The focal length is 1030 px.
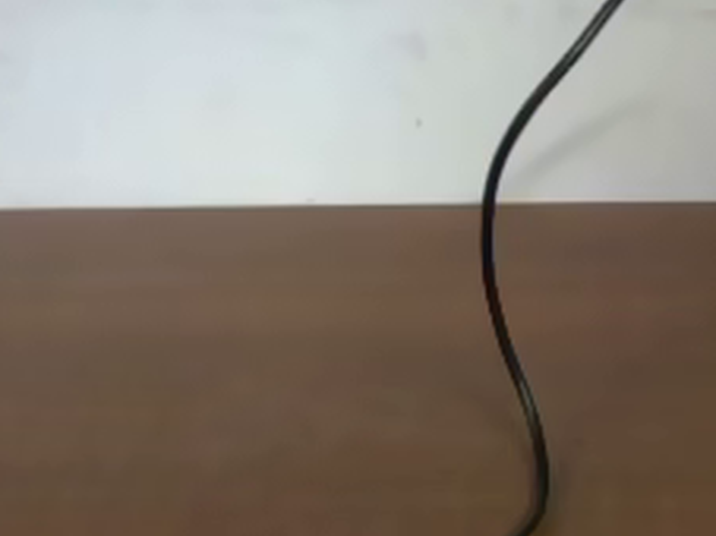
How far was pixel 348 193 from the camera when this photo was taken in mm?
644

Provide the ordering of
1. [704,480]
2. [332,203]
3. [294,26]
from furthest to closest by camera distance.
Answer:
[332,203], [294,26], [704,480]

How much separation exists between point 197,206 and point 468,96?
0.18 metres

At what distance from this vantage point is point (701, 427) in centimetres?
39.9

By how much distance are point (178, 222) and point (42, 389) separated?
18.2cm

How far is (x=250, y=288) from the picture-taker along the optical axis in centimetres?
55.5

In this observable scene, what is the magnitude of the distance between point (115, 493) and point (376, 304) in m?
0.17

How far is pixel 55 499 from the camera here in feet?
1.36

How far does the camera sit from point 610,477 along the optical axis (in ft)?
1.24

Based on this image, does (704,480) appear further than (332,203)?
No

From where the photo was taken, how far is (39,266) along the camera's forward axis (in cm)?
61.0

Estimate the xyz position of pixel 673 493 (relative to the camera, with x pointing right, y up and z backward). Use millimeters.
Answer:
(117, -84, -365)

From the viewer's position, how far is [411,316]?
0.51 metres

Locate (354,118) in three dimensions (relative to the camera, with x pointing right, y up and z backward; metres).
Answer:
(0.001, 0.088, -0.621)

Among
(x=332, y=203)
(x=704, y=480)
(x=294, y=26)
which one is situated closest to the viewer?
(x=704, y=480)

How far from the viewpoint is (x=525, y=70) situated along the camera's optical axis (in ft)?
1.93

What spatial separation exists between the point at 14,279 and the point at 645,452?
14.31 inches

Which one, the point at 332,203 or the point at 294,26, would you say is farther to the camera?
the point at 332,203

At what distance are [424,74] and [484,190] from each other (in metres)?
0.08

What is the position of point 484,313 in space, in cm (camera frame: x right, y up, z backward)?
(6.4, -2.3, -50.6)

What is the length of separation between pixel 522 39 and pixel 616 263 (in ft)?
0.46

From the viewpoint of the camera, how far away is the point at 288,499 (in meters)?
0.39
